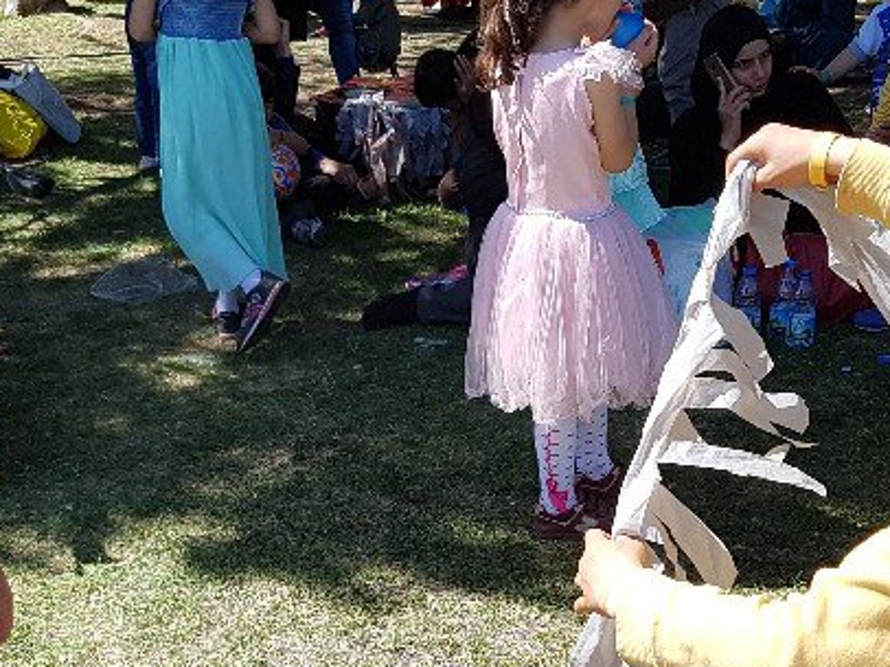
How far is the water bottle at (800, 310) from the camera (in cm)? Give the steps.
Endpoints: (795, 259), (803, 349)
Physical span: about 32.8 cm
Span in the image = sqrt((803 - 795)^2 + (349 - 259)^2) = 90 px
Focal length: about 1600 px
Depth = focal length * physical span / span in the image = 1600 * 32.8 / 90 = 583.1 cm
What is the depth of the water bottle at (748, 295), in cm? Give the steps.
Endpoints: (750, 261), (756, 330)
Physical span: about 25.4 cm
Span in the image = sqrt((756 - 750)^2 + (330 - 261)^2) = 69 px
Depth = focal length * physical span / span in the image = 1600 * 25.4 / 69 = 589.0 cm
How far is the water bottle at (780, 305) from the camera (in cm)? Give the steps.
Endpoints: (781, 265), (776, 340)
Physical span: about 27.8 cm
Span in the image = sqrt((781 - 776)^2 + (340 - 265)^2) = 75 px
Depth = focal length * physical span / span in the image = 1600 * 27.8 / 75 = 593.1 cm
